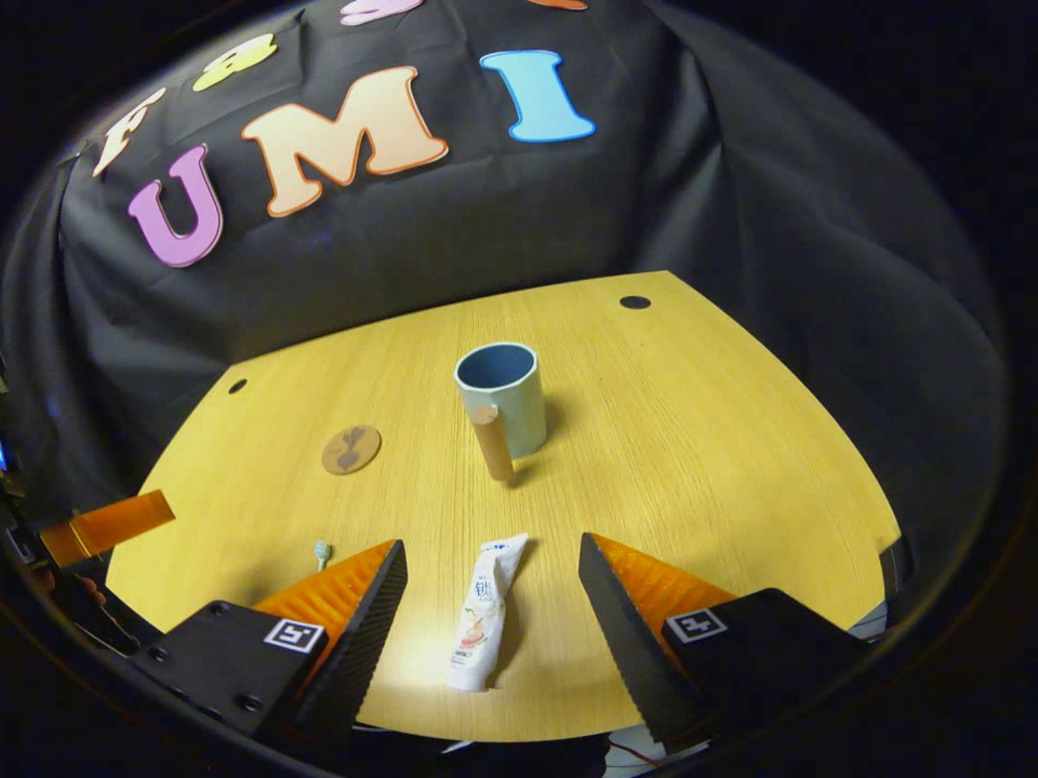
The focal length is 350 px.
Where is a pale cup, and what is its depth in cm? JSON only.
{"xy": [502, 396], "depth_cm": 28.4}
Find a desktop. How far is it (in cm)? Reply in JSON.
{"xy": [715, 454], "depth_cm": 27.7}
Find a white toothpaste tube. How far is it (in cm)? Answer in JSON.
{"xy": [481, 612], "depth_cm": 20.1}
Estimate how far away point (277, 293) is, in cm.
61.2
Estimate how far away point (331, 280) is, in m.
0.617
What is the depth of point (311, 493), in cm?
34.7
